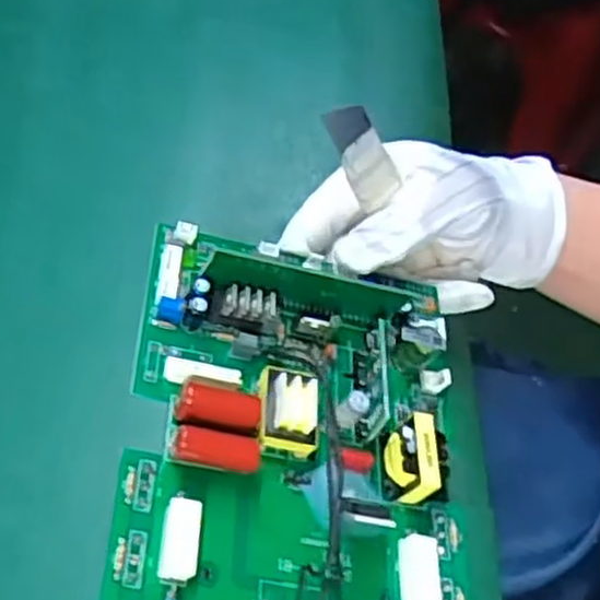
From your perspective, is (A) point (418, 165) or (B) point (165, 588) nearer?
(B) point (165, 588)

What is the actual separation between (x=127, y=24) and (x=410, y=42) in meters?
0.188

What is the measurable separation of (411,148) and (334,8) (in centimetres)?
20.3

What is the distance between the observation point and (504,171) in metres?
0.382

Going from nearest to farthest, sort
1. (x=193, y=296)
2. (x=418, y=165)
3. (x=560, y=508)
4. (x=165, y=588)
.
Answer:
(x=165, y=588) → (x=193, y=296) → (x=418, y=165) → (x=560, y=508)

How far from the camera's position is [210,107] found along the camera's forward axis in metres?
0.477

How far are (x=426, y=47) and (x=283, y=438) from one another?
0.309 meters

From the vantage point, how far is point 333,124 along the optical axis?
0.309m

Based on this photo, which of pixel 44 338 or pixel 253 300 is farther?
pixel 44 338

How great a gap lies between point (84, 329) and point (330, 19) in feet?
0.860

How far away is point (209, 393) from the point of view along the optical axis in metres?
0.269

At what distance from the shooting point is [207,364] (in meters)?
0.291

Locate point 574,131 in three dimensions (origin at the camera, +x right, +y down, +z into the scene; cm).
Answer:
(56.4, -35.0, 165.2)

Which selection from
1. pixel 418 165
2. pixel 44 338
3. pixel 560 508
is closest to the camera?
pixel 418 165

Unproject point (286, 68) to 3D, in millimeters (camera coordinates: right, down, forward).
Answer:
(-8, -146, 485)

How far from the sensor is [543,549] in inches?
16.93

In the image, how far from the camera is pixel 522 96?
1.569m

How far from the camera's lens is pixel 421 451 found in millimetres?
285

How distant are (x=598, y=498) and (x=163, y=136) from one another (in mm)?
310

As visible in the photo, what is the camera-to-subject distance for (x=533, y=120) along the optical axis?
1612 mm

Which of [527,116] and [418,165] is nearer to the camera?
[418,165]

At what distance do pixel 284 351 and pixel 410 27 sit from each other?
283mm

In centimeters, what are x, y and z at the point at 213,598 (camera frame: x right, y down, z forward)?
(-2.7, 9.2, 25.6)
